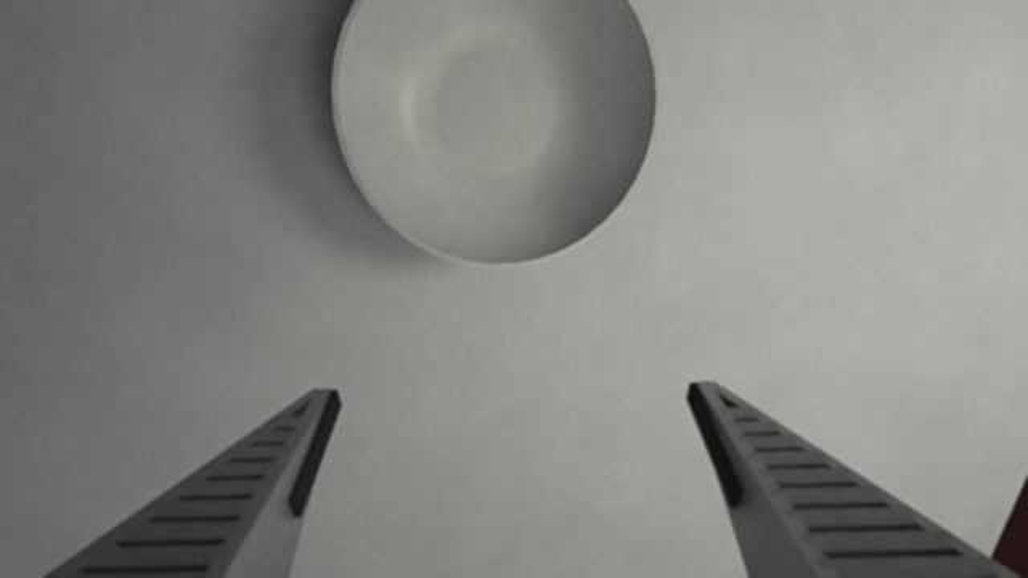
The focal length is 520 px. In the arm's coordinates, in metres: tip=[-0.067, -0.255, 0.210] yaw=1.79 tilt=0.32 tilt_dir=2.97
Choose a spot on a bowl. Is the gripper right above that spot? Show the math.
Bowl: pixel (497, 121)
Spot straight below the gripper: (465, 221)
Error right in the image ≈ 0.023 m
Error up in the image ≈ 0.059 m
Image right, in the arm's axes = (cos(yaw), sin(yaw)) = (cos(1.79), sin(1.79)) = (-0.217, 0.976)
Image up, in the arm's axes = (-sin(yaw), cos(yaw)) = (-0.976, -0.217)
Move = error right * image right + error up * image up = 0.023 * (-0.217, 0.976) + 0.059 * (-0.976, -0.217) = (-0.063, 0.010) m
New position = tip + move = (-0.067, -0.255) + (-0.063, 0.010) = (-0.130, -0.245) m
Distance to move = sqrt((-0.063)^2 + 0.010^2) = 0.064 m
Lined up (within 0.02 m)? 0.064 >= 0.02, so no
